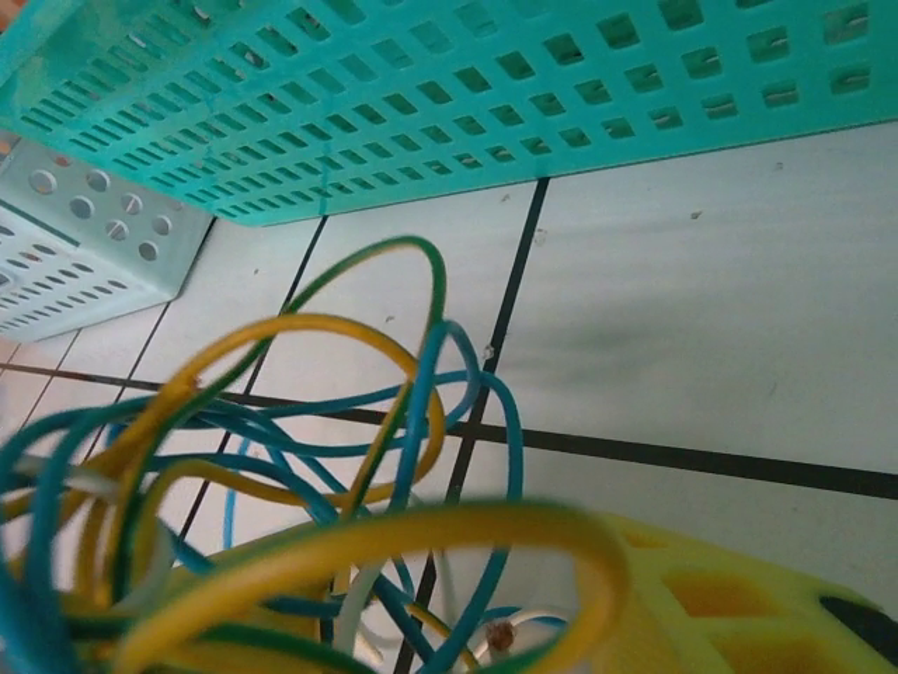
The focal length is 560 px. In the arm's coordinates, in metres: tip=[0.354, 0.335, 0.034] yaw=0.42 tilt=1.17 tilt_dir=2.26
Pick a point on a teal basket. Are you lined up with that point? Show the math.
Teal basket: pixel (272, 111)
Spot straight below the gripper: (527, 576)
Offset right in the picture: about -0.030 m
Offset up in the picture: about 0.107 m
Picture right, in the arm's axes = (cos(yaw), sin(yaw)) = (cos(0.42), sin(0.42)) = (0.913, 0.408)
Picture up, in the arm's axes = (-sin(yaw), cos(yaw)) = (-0.408, 0.913)
Move = offset right * picture right + offset up * picture up = -0.030 * (0.913, 0.408) + 0.107 * (-0.408, 0.913) = (-0.071, 0.085) m
Target = tip + move = (0.354, 0.335) + (-0.071, 0.085) = (0.283, 0.420) m
Distance to move = sqrt((-0.071)^2 + 0.085^2) = 0.111 m
Lined up (within 0.02 m)? 0.111 >= 0.02, so no
